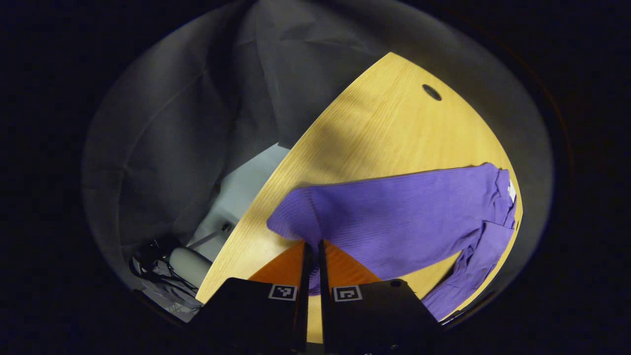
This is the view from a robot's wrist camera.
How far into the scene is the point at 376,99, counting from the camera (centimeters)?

Around 18.4 cm

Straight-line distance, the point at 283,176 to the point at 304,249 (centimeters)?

Around 8.0 cm

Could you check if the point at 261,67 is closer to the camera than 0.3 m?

No

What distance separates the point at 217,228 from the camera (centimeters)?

Around 74.6 cm

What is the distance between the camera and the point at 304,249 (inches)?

Around 4.7 in

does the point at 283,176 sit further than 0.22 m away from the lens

No

